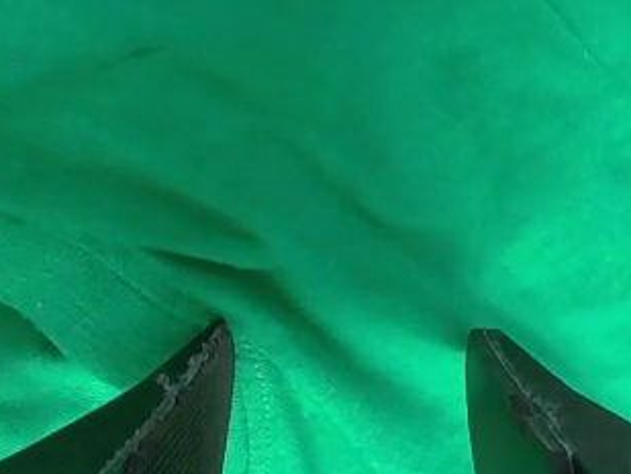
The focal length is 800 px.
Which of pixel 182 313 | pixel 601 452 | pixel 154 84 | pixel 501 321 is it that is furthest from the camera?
pixel 501 321

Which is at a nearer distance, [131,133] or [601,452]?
[601,452]

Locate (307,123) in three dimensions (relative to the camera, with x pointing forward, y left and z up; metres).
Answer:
(0.139, 0.001, 0.020)

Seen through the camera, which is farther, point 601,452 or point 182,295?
point 182,295

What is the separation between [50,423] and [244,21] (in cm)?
8.4

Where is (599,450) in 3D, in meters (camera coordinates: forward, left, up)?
(0.082, -0.030, -0.022)

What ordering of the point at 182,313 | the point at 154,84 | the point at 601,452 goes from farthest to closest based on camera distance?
the point at 182,313 > the point at 154,84 > the point at 601,452

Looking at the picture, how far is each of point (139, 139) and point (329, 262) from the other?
42 millimetres

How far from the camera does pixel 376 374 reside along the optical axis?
0.170m

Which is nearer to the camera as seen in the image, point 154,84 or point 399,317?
point 154,84

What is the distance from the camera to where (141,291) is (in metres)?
0.148

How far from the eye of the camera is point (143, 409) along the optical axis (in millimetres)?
99

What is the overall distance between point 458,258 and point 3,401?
0.297 feet

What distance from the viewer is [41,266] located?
0.466 ft

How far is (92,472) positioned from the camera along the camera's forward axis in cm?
7.9

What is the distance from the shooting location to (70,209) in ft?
0.453

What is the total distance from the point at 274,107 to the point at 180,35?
0.064 feet

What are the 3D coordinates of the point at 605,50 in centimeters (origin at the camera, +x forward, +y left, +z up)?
(14.7, -5.5, 3.5)

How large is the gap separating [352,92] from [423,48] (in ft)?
0.048

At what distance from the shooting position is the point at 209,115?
0.136 m

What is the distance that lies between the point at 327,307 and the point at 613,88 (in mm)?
70

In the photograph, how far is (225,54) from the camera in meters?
0.131

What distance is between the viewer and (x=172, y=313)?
0.151 metres
